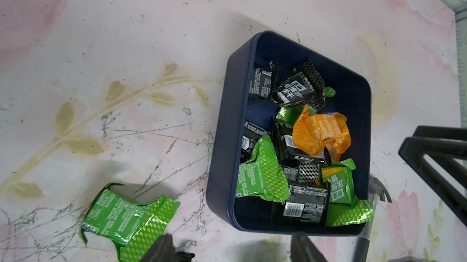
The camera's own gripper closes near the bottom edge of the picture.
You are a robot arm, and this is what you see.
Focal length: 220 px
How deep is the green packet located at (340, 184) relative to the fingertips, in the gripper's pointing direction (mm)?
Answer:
152
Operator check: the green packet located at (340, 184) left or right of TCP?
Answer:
right
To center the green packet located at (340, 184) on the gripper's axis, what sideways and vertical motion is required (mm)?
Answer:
136 right; 104 down
